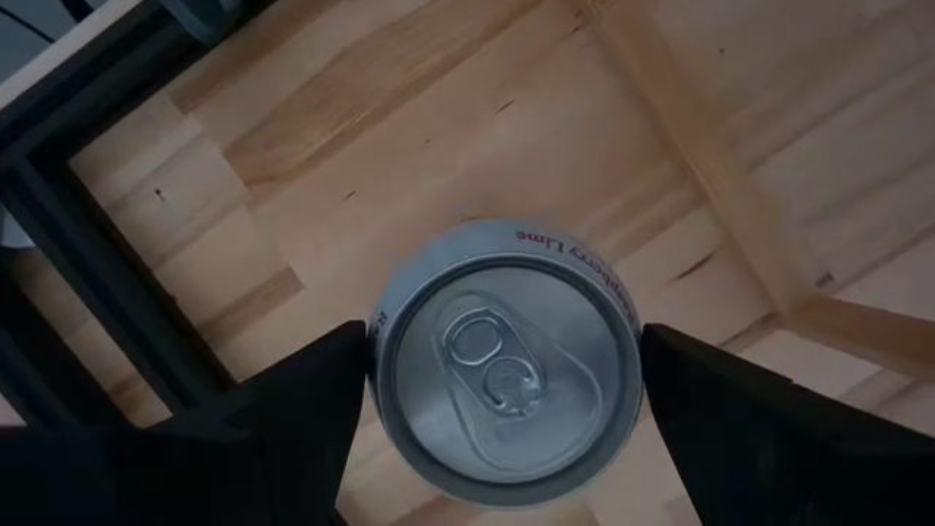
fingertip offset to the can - left 0.003 m, up 0.011 m, back 0.011 m
